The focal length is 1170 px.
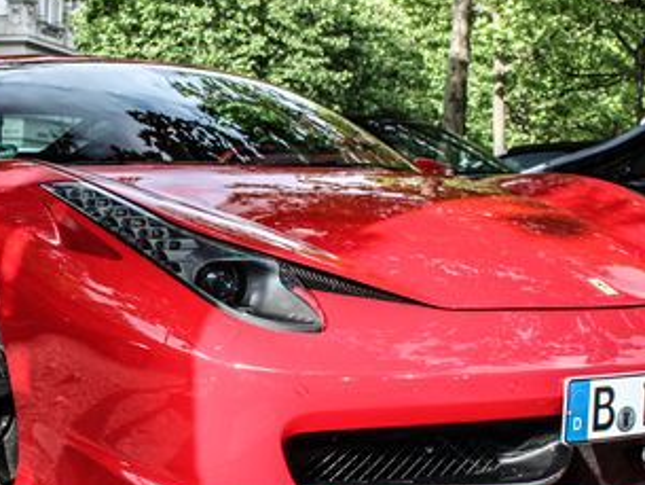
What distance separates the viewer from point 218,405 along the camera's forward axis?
224 centimetres

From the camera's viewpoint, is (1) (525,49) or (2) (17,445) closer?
(2) (17,445)

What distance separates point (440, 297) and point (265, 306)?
407 mm

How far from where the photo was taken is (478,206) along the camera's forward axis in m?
3.17

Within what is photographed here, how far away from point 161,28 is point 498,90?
9.08 meters

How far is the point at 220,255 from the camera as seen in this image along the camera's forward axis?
7.94ft

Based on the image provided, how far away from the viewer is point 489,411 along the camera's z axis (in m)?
2.35

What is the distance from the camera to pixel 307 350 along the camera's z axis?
2260 millimetres

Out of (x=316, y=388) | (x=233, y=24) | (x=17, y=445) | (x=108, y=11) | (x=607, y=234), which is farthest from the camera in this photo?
(x=233, y=24)

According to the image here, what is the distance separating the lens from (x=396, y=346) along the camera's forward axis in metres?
2.33

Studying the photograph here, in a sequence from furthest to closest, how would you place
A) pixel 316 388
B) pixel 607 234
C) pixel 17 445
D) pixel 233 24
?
1. pixel 233 24
2. pixel 607 234
3. pixel 17 445
4. pixel 316 388

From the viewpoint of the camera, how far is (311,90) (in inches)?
1247

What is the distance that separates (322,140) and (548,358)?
158 centimetres

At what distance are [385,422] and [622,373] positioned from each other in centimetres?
55

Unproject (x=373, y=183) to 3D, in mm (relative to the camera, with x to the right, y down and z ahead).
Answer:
(142, -166, 3313)

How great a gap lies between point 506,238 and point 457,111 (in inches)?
581

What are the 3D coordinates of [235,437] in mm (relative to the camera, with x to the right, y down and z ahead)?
(-168, 378, 2246)

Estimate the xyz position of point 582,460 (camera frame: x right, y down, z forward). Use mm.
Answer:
(555, 466, 2502)

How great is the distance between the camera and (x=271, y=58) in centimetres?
3157

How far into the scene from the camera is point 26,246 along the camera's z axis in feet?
8.50

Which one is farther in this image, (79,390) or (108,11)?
(108,11)

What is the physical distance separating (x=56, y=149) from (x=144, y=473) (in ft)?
4.09

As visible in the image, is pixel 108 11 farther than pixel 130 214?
Yes
